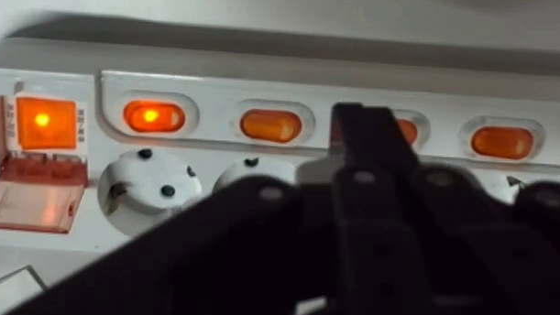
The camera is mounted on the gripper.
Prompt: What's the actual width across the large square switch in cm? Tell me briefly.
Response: Something like 2 centimetres.

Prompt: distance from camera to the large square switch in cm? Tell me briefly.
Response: 25 centimetres, roughly.

